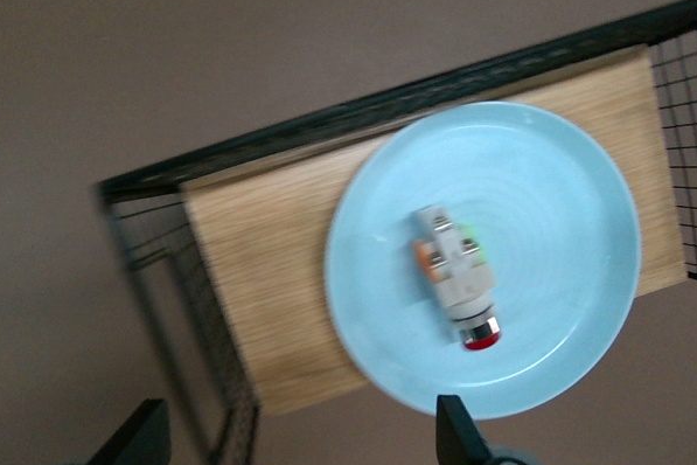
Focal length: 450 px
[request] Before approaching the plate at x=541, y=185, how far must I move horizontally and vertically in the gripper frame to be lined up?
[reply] right: 13.2 cm and up: 8.3 cm
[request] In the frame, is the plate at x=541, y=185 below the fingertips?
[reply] no
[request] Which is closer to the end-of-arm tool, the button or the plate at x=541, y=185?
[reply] the button
